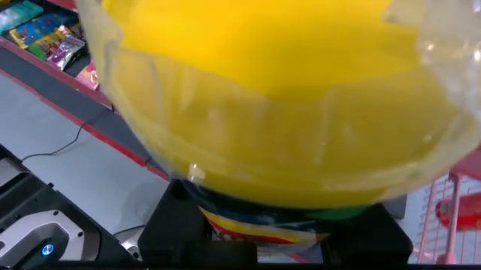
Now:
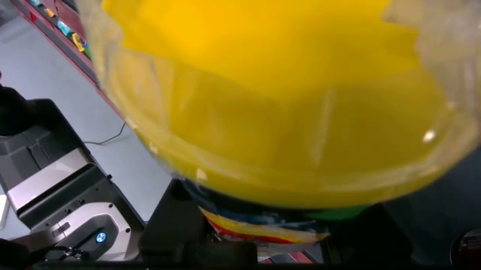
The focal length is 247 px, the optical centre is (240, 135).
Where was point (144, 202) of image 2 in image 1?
[114, 204]
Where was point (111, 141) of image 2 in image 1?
[64, 150]
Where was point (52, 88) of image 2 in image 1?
out of view
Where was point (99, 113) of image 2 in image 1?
[46, 122]
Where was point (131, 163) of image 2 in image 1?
[92, 169]
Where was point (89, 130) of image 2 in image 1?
[36, 141]
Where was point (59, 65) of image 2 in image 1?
out of view
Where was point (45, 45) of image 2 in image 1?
out of view
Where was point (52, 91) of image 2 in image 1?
out of view
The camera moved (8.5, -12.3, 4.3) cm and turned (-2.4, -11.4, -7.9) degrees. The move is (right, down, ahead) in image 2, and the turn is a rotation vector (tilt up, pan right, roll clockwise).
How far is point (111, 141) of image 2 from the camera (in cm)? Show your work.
Same point in image 1: (64, 150)
Lens distortion: small
With the camera's turn undone = (64, 150) rotated by (2.4, 11.4, 7.9) degrees = (130, 120)
Parallax in y = 120 - 141 = -21 px
Pixels from centre = 120 - 135 = -15 px
Depth = (focal length · move down - pixels from centre · move ahead) / parallax = (247 · (-12.3) - (-15) · 4.3) / (-21) = (-3038.1 - (-64.5)) / (-21) = -2973.6 / (-21) = 141.6 cm
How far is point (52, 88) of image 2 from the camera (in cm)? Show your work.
Same point in image 1: out of view, so can't triangulate
Depth ≈ 151.7 cm
